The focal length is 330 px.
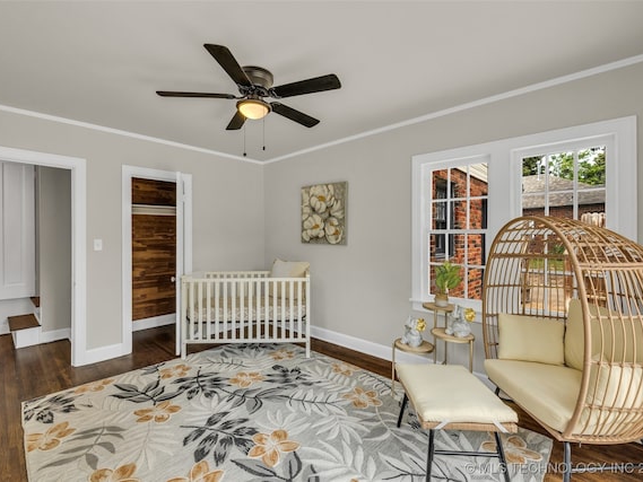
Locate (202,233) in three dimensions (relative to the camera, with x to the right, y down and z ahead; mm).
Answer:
(-1581, -105, 4255)

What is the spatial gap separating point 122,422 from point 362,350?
236 centimetres

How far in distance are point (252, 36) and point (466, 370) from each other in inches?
97.4

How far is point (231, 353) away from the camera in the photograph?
3552 millimetres

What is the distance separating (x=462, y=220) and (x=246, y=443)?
2.56 meters

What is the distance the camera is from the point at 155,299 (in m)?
4.76

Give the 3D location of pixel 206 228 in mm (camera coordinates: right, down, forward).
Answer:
(-1547, -166, 4287)

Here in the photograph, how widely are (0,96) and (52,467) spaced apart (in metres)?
2.84

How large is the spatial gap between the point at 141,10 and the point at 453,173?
270 centimetres

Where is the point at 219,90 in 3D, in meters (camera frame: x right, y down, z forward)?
(-0.80, -1.18, 2.52)

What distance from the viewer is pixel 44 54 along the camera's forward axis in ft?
6.62

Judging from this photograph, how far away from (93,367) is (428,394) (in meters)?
3.20

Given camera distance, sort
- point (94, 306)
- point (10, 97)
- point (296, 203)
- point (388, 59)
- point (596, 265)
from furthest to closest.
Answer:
point (296, 203)
point (94, 306)
point (10, 97)
point (388, 59)
point (596, 265)

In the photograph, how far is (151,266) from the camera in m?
4.73

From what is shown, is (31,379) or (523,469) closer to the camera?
(523,469)

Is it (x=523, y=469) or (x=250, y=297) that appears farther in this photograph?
(x=250, y=297)

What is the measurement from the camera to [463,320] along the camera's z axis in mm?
2701

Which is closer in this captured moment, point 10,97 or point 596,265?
point 596,265

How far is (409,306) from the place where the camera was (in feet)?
10.9

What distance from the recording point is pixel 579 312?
2.23 meters

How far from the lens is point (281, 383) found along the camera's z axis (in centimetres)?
287

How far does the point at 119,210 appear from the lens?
137 inches

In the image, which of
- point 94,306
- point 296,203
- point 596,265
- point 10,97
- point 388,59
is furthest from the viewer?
point 296,203
